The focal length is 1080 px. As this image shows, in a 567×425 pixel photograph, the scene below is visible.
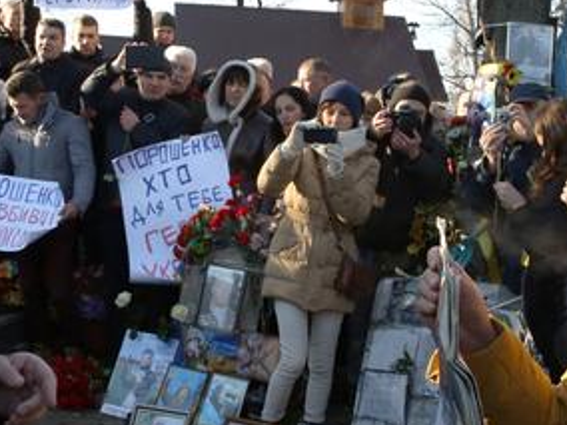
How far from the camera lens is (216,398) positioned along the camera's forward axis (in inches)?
217

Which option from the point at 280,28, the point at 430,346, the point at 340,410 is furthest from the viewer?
the point at 280,28

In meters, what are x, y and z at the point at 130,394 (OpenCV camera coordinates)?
(-0.86, 1.02, 6.01)

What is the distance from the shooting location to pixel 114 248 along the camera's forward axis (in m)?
7.23

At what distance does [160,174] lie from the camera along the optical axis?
6.96 meters

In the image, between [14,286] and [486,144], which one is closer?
[486,144]

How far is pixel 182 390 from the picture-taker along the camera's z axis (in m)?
5.64

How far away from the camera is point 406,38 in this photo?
77.6 feet

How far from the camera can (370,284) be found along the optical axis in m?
6.19

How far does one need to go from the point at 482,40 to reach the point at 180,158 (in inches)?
101

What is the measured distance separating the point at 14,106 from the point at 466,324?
18.3ft

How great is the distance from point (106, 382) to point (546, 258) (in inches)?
158

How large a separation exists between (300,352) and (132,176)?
5.88ft

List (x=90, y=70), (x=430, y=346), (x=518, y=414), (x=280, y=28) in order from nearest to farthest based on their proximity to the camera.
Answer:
(x=518, y=414)
(x=430, y=346)
(x=90, y=70)
(x=280, y=28)

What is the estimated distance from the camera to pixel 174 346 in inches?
244

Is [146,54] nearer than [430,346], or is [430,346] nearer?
[430,346]

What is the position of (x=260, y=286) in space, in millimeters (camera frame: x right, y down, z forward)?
(-135, 434, 6315)

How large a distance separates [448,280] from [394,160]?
4463mm

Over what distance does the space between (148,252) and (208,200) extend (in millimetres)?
518

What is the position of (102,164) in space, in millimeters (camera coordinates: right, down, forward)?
(-1254, -332, 7461)

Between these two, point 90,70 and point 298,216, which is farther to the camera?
point 90,70

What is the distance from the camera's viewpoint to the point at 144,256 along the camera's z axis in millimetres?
6886

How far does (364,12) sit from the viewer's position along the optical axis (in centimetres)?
2421
